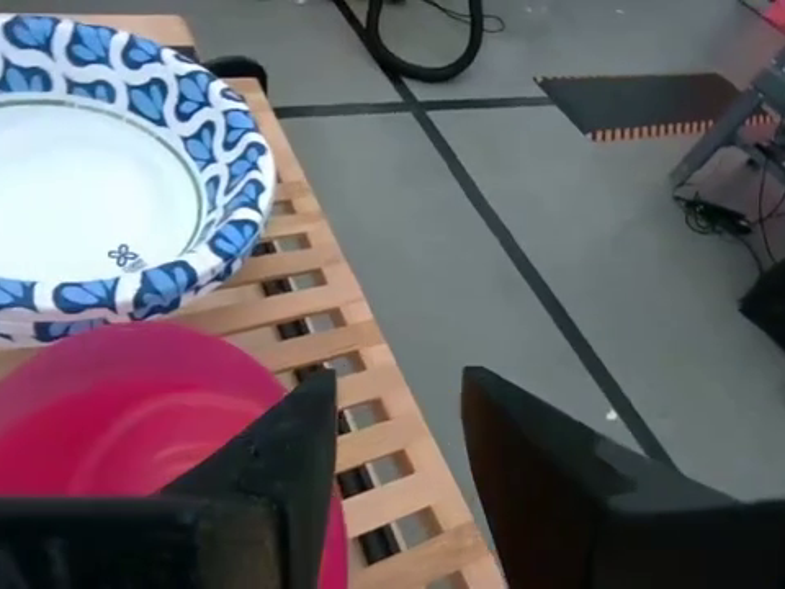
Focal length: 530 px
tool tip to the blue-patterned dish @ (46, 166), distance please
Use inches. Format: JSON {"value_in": 10.1}
